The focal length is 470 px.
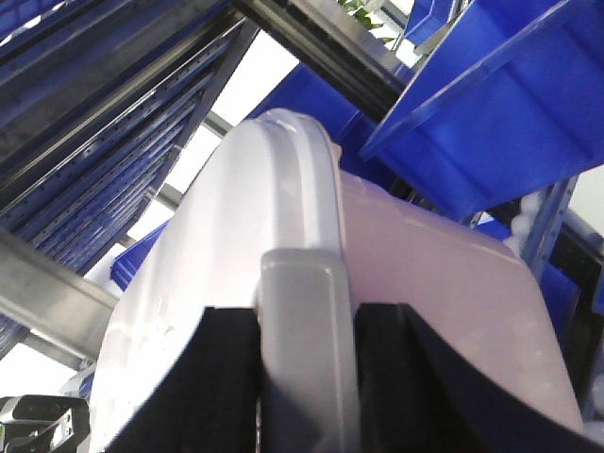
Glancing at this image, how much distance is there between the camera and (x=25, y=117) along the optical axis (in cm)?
44.9

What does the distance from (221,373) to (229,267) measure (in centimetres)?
6.1

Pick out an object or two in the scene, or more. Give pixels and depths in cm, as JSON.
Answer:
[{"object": "grey handle", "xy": [304, 311], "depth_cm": 9.7}]

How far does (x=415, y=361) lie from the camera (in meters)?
0.09

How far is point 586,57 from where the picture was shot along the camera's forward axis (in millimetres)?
370

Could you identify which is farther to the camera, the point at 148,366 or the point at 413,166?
the point at 413,166

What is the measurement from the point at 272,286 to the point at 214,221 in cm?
7.4

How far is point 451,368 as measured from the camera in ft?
0.27

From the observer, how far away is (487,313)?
0.18m

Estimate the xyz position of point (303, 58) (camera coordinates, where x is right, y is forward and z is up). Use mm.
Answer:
(1, 859, 279)

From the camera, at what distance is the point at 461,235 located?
0.20 meters

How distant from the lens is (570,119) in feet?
1.40

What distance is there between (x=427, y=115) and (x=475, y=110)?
4.9 centimetres

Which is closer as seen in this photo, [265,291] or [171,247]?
[265,291]

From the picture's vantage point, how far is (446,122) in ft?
1.69

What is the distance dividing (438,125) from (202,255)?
417 mm

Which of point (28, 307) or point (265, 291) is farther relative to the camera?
point (28, 307)

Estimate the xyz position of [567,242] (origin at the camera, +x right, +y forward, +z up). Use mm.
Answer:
(563, 1004, -68)
